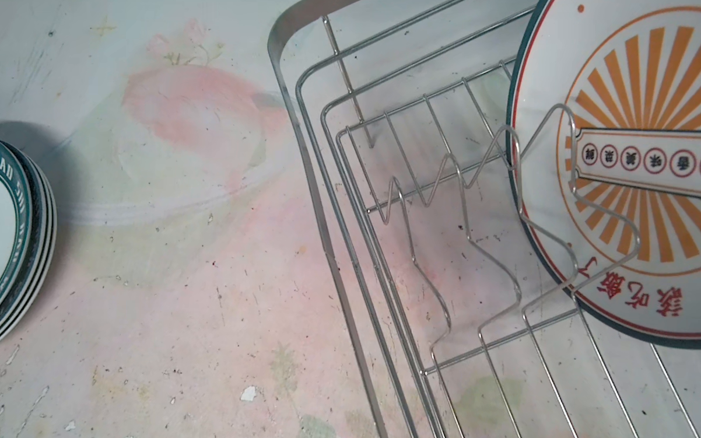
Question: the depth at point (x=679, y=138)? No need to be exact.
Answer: 17 centimetres

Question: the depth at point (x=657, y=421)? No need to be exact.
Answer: 22 centimetres

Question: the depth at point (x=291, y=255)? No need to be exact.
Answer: 31 centimetres

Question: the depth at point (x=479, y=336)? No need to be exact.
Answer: 26 centimetres

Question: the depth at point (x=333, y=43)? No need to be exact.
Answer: 30 centimetres

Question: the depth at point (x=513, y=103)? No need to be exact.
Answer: 25 centimetres

